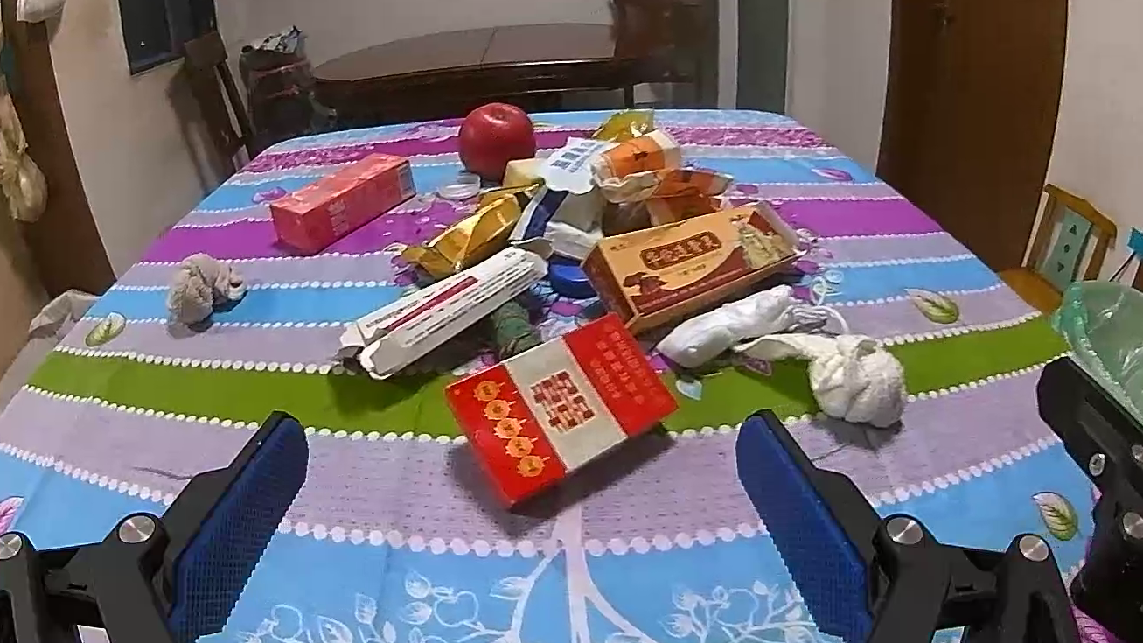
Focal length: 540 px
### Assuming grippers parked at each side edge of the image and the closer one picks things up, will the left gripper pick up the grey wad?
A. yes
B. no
A.

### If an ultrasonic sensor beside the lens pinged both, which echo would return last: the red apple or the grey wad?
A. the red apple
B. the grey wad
A.

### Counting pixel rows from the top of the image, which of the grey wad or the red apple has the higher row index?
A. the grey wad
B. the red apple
A.

